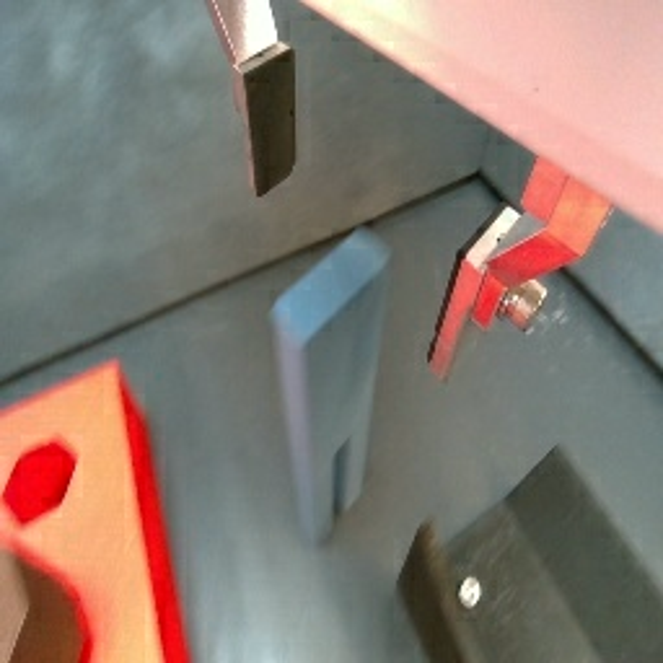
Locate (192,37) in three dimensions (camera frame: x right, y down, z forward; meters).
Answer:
(-0.099, -0.169, 0.305)

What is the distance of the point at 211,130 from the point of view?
31.7 centimetres

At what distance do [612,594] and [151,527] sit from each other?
0.239 meters

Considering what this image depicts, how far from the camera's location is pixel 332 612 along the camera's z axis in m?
0.223

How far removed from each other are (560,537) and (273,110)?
0.221m

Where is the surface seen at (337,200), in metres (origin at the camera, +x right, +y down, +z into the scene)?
(0.013, -0.089, 0.360)

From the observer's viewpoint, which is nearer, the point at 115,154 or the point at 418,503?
the point at 418,503

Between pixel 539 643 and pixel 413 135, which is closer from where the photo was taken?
pixel 539 643

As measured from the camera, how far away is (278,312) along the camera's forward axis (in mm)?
128

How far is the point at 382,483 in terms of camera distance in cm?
25.8

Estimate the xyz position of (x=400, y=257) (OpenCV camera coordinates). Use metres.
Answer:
(0.066, -0.050, 0.354)

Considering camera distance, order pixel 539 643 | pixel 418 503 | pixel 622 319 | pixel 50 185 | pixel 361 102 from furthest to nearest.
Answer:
pixel 361 102 > pixel 622 319 > pixel 50 185 > pixel 418 503 > pixel 539 643

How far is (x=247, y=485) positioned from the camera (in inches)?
10.15

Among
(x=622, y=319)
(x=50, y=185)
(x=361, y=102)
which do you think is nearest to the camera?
(x=50, y=185)

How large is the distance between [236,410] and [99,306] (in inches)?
4.88

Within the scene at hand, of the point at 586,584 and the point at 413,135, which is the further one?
the point at 413,135

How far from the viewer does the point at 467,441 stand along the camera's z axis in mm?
270

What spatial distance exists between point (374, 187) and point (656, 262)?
0.726 ft

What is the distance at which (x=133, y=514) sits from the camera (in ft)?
0.652

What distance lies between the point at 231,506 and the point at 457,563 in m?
0.136

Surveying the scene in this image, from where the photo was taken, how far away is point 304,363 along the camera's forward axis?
0.129m

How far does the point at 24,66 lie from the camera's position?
0.901 ft

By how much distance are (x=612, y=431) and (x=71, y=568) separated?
1.071 feet
